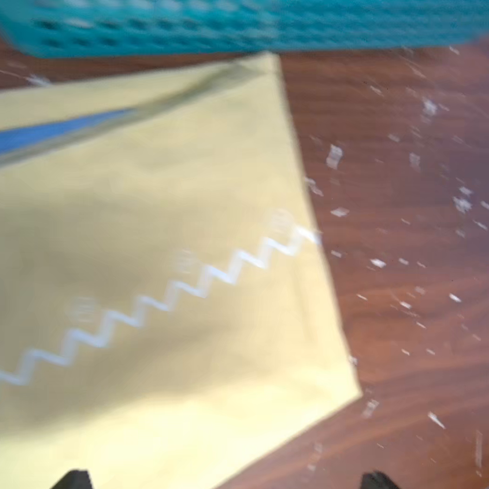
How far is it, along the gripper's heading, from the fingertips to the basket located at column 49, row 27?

8.0 cm more.

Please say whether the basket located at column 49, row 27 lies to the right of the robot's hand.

No.

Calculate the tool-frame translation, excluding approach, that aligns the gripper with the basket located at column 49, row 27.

Move 6.5 cm left and 11.6 cm up.

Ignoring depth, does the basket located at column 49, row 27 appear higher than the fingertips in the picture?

Yes.

